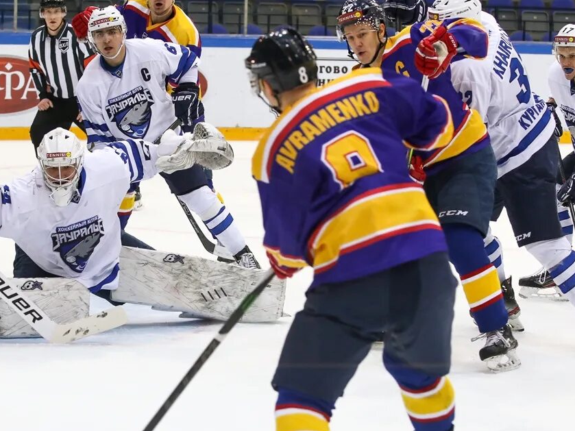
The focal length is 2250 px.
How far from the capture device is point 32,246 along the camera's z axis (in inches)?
291

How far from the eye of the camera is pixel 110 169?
24.3 feet

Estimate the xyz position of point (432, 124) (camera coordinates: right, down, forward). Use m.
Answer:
(0.29, -0.18, 4.52)

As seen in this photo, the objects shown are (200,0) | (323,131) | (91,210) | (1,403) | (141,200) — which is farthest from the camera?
(200,0)

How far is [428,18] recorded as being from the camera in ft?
23.3

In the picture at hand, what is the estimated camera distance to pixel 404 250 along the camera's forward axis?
13.7 feet

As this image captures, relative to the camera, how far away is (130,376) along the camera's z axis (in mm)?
6637

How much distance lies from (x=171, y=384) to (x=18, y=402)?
0.57 m

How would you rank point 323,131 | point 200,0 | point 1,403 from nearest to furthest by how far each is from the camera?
point 323,131 < point 1,403 < point 200,0

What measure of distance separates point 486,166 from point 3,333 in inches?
72.2

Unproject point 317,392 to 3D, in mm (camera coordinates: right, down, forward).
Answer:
(57, 334, 4233)

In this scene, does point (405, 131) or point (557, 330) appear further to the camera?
point (557, 330)

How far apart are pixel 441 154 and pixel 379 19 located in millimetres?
470

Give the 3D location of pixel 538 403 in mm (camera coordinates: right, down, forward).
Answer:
(702, 526, 6306)

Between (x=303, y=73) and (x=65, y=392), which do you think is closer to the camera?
(x=303, y=73)

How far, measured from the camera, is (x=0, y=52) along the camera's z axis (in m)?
16.8

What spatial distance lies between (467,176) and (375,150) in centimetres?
224

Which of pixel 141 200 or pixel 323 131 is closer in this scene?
pixel 323 131

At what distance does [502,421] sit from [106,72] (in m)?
3.71

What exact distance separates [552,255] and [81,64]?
570cm

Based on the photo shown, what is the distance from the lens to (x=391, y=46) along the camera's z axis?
670cm

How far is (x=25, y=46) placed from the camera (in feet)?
55.2

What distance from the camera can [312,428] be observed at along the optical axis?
165 inches
